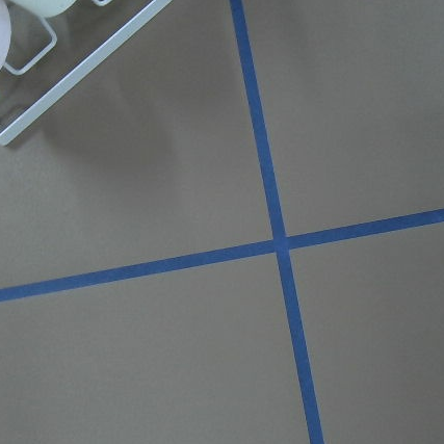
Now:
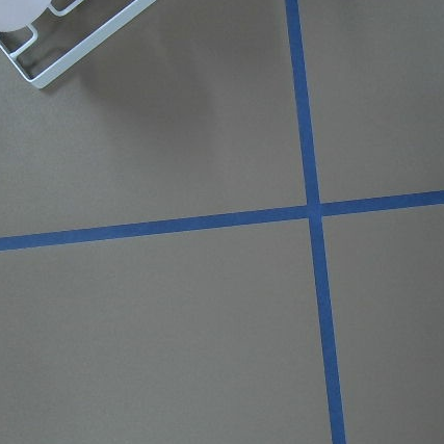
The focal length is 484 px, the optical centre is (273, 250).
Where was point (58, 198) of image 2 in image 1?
[28, 251]
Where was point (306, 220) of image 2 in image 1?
[273, 255]
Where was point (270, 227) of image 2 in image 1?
[239, 264]
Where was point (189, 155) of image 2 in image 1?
[154, 199]
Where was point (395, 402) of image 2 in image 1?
[376, 431]
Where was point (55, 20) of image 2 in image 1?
[14, 79]
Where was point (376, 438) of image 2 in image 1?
out of view
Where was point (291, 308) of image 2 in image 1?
[265, 343]
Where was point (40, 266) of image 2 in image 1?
[13, 320]
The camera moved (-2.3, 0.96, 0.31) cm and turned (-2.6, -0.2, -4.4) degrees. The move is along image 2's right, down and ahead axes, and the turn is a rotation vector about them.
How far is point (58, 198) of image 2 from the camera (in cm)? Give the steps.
Match in image 1: (28, 251)
Lens distortion: small
Without the rotation = (28, 251) rotated by (2.6, 0.2, 4.4) degrees = (31, 210)
Parallax in x = 31 − 58 = -27 px
Pixels from centre = 31 − 273 = -242 px
Depth = (focal length × move right − pixels from centre × move ahead) / parallax = (484 × (-2.3) − (-242) × 0.31) / (-27) = (-1113.2 − (-75.02)) / (-27) = -1038.18 / (-27) = 38.5 cm
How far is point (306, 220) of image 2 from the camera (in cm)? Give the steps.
Match in image 1: (273, 255)
Lens distortion: small
Without the rotation = (273, 255) rotated by (2.6, 0.2, 4.4) degrees = (275, 233)
Parallax in x = 275 − 306 = -31 px
Pixels from centre = 275 − 273 = 2 px
Depth = (focal length × move right − pixels from centre × move ahead) / parallax = (484 × (-2.3) − 2 × 0.31) / (-31) = (-1113.2 − 0.62) / (-31) = -1113.82 / (-31) = 35.9 cm
